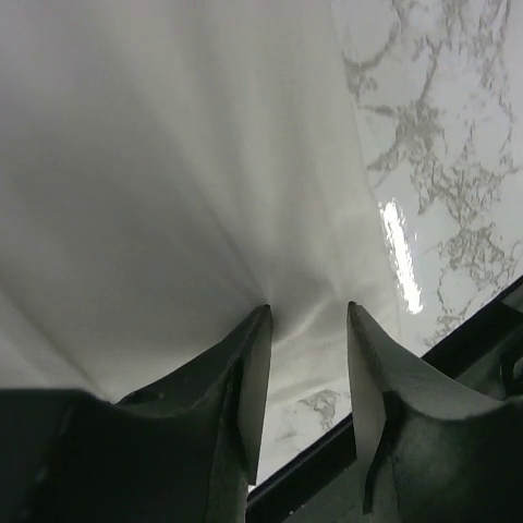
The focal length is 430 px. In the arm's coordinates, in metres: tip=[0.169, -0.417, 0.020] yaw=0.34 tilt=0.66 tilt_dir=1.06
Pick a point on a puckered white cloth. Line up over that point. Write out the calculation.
Puckered white cloth: at (153, 163)
Spot straight below the gripper: (294, 304)
Offset right in the image ≈ -0.041 m
Offset up in the image ≈ 0.057 m
Image right, in the arm's axes = (cos(yaw), sin(yaw)) = (cos(0.34), sin(0.34)) = (0.943, 0.333)
Image up, in the arm's axes = (-sin(yaw), cos(yaw)) = (-0.333, 0.943)
Move = offset right × image right + offset up × image up = -0.041 × (0.943, 0.333) + 0.057 × (-0.333, 0.943) = (-0.058, 0.040) m
Target = tip + move = (0.169, -0.417) + (-0.058, 0.040) = (0.111, -0.377) m
Length of the move = √((-0.058)² + 0.040²) = 0.070 m
Lined up before the move (within 0.02 m)? 0.070 ≥ 0.02, so no
